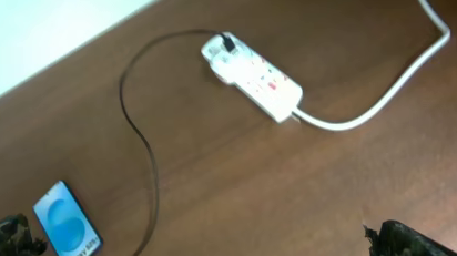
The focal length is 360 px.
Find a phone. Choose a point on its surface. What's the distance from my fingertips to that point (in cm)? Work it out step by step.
Where the fingertips would meet: pixel (205, 236), depth ≈ 9.5 cm
Phone: pixel (72, 235), depth ≈ 59.7 cm
Ahead = object depth - fingertip depth = 59.7 - 9.5 = 50.2 cm
Right of the fingertips ≈ -22.3 cm
Down from the fingertips ≈ 18.5 cm
Straight-line distance = √(ahead² + right² + down²) = √(50.2² + (-22.3)² + 18.5²) = 58.0 cm
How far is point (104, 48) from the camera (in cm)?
79.8
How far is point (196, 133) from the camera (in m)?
0.62
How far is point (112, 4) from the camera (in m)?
0.79
